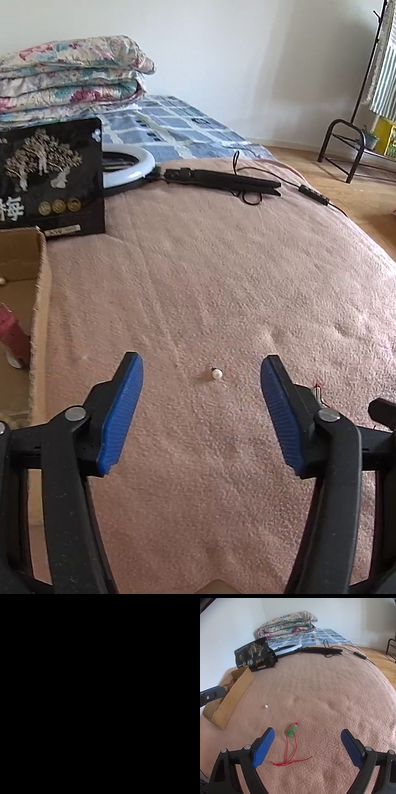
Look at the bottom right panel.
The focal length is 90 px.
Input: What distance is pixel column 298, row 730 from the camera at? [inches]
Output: 7.1in.
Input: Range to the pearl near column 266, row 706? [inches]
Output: 9.4in.
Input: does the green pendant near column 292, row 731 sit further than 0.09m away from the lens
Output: Yep.
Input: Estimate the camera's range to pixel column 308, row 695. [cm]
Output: 23.8cm.
